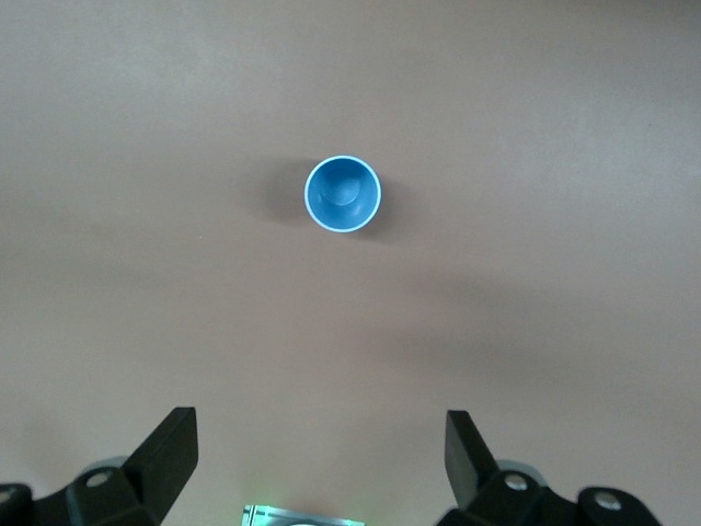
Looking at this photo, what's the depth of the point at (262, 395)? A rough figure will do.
60 cm
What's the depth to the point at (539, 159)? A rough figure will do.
53 cm
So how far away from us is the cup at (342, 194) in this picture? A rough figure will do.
54 cm
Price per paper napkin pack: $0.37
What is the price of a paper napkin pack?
$0.37
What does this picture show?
It shows a blue cup on a plain greyish surface, seen from above with black gripper fingers at the bottom of the view.
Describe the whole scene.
A small round blue cup with a pale rim sits on a plain grey-beige surface, seen from above. Two black gripper fingers reach in from the bottom corners, and a shiny pale green, see-through edge shows between them. Soft shadows fall on the surface around the cup.
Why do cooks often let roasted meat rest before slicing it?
Resting helps the meat keep more of its juices when it is cut.
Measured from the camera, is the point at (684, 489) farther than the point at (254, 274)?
yes
